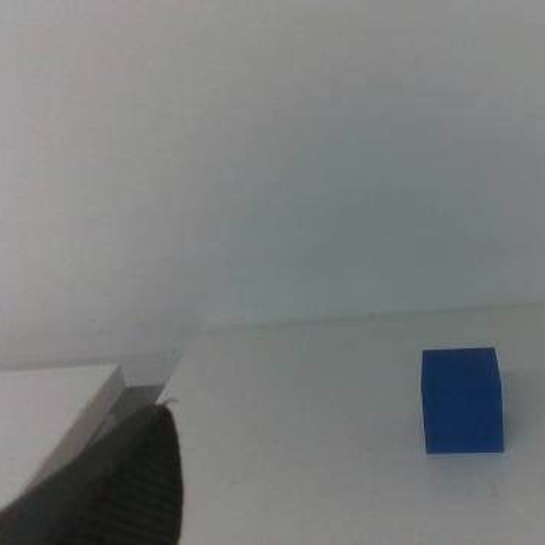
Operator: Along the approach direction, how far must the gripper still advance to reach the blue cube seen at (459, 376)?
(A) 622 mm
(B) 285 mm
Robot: (B)
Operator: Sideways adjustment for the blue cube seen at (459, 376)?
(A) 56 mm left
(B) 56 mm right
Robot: (B)
